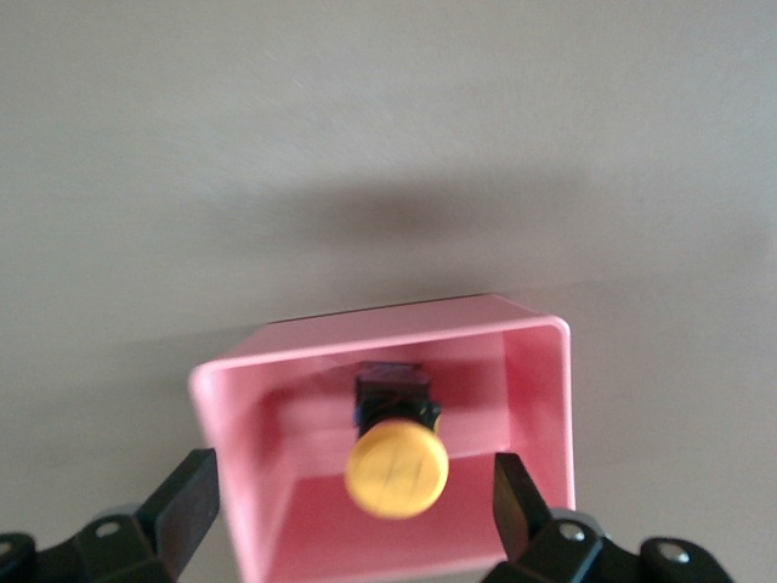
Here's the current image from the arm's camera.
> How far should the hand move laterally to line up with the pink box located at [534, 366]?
right 7.9 cm
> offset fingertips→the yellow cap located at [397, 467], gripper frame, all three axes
right 1.3 cm, then down 0.7 cm, then forward 1.2 cm
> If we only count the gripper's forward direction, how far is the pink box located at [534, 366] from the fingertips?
6.1 cm
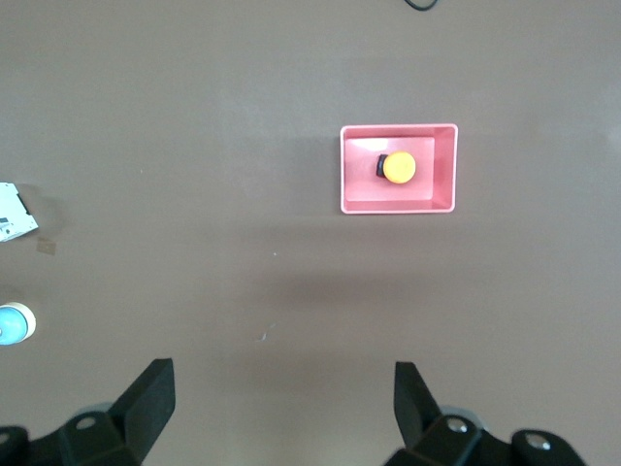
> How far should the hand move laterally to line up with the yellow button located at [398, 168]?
right 11.7 cm
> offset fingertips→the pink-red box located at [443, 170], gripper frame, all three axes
right 18.9 cm, then up 10.6 cm, then forward 35.0 cm
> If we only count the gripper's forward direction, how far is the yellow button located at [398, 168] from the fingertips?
30.4 cm
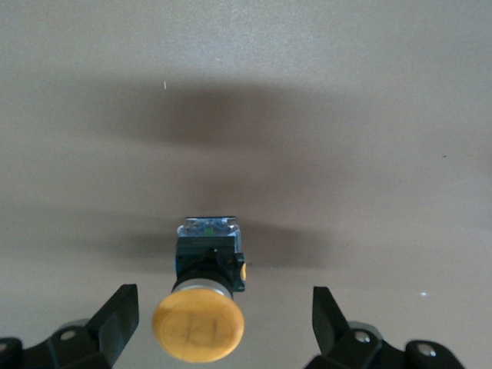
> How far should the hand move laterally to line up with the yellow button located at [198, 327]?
left 1.0 cm
